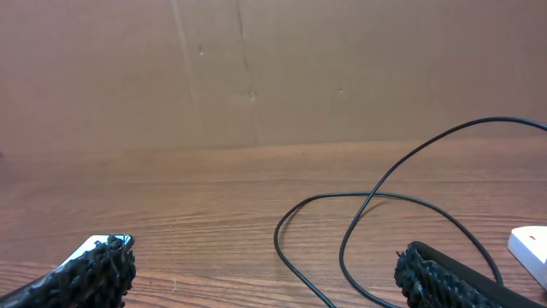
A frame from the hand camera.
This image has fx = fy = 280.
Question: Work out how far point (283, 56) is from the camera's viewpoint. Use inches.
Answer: Around 22.6 inches.

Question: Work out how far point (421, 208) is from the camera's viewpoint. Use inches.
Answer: Around 15.1 inches.

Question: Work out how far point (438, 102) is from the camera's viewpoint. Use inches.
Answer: Around 21.8 inches.

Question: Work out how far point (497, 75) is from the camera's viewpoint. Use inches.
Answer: Around 20.3 inches.

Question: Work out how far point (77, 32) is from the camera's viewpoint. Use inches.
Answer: Around 25.0 inches.

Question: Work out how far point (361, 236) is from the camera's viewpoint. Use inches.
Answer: Around 13.8 inches.

